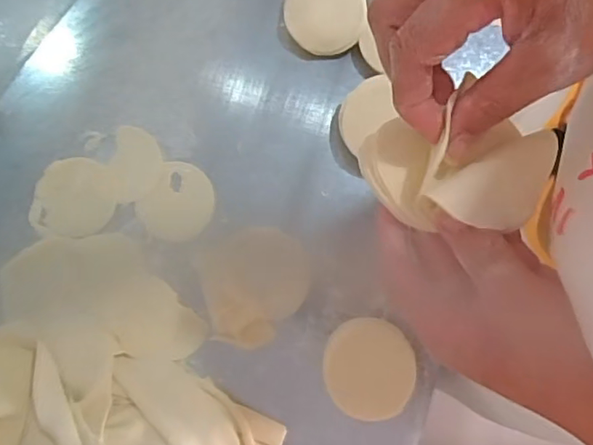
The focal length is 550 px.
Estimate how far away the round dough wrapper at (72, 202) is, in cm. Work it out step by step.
Opposite edges: (31, 204), (117, 203)
Real size ≈ 9.1 cm
Size in pixels = √((117 - 31)² + (204 - 203)²) = 86 px
Depth = focal length · real size / size in pixels = 550 · 9.1 / 86 = 58.2 cm
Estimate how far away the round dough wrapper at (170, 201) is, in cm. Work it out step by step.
Opposite edges: (135, 202), (215, 202)
Real size ≈ 8.5 cm
Size in pixels = 215 - 135 = 80 px
Depth = focal length · real size / size in pixels = 550 · 8.5 / 80 = 58.4 cm
